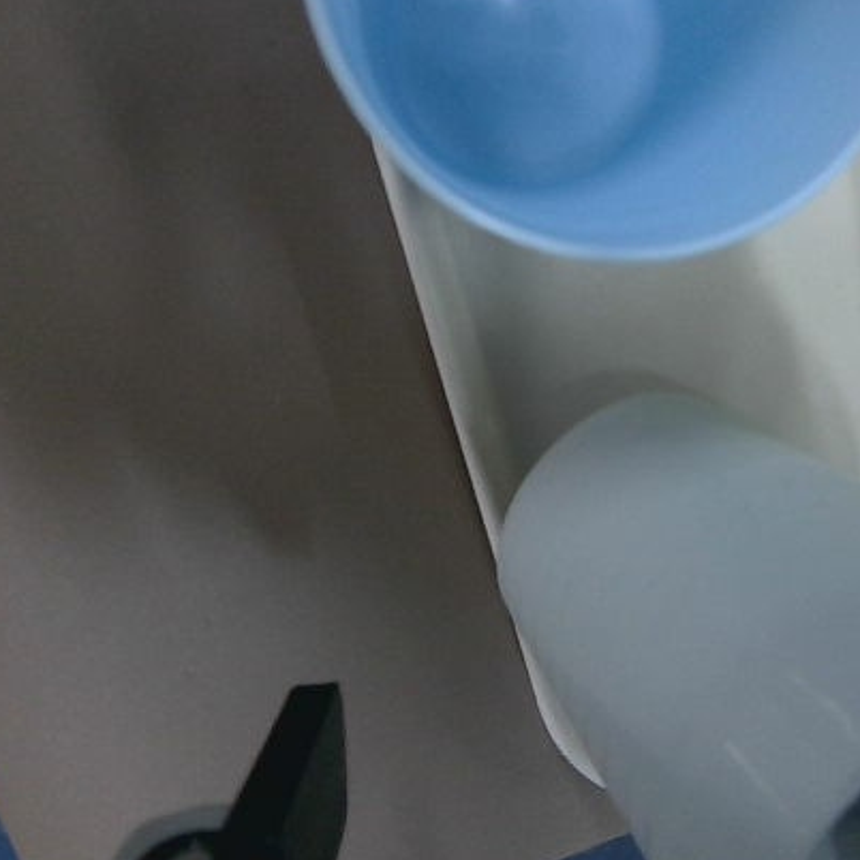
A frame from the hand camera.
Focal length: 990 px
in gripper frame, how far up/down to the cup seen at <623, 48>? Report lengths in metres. 0.113 up
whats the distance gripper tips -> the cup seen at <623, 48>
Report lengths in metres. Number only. 0.122
